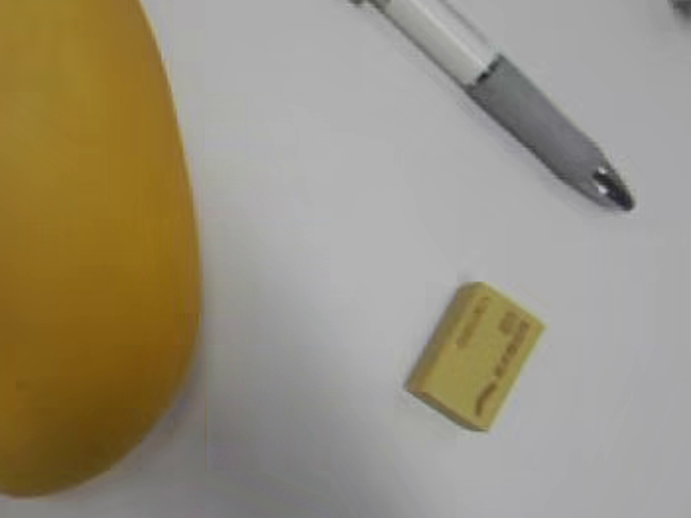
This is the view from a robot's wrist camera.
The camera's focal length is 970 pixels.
1. Measure the width of the yellow eraser at column 487, row 335 from the image.
Somewhere near 2 centimetres.
2. Which of the yellow eraser at column 487, row 335 and the mango at column 14, row 138 is at the front, depth-wise?
The mango.
